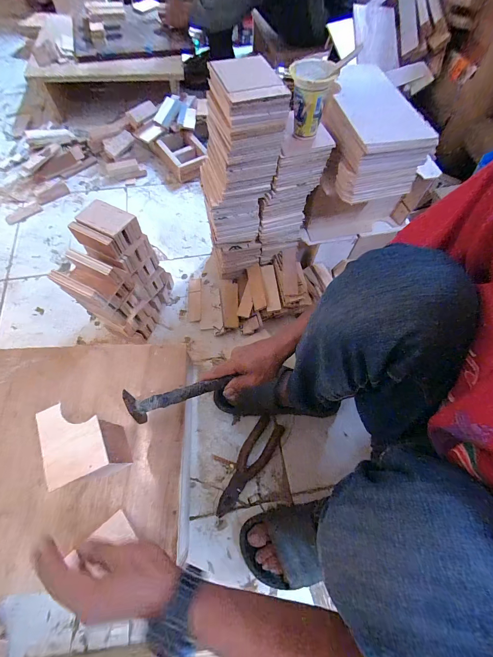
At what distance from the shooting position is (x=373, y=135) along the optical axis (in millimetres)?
444

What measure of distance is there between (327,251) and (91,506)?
67.3 centimetres

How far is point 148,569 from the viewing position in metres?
0.282

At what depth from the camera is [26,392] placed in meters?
0.487

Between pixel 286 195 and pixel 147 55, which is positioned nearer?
pixel 286 195

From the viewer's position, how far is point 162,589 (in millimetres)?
273

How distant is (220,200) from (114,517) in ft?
1.765

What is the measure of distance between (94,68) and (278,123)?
2.861ft

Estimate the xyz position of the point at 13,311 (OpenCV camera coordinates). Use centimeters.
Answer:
(-56.9, -4.1, 69.5)

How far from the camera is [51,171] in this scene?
2.857ft

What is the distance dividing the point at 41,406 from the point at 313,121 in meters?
0.649

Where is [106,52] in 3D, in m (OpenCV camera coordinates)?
(-0.456, -0.901, 0.928)

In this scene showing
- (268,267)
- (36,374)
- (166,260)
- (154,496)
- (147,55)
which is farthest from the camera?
(147,55)

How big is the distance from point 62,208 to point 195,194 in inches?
15.44

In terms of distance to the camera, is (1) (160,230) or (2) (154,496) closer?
(2) (154,496)

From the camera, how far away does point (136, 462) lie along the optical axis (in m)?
0.442

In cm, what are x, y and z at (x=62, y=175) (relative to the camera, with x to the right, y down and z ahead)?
(-57.3, -47.7, 88.4)

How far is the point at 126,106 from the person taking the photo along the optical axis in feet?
3.362

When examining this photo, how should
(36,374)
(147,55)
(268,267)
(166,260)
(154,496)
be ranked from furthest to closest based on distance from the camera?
(147,55) > (166,260) > (268,267) > (36,374) > (154,496)

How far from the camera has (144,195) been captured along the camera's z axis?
0.873 m

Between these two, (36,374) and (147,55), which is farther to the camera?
(147,55)

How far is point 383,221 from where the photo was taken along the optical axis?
67.1cm

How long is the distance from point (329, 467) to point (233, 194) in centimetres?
55.7
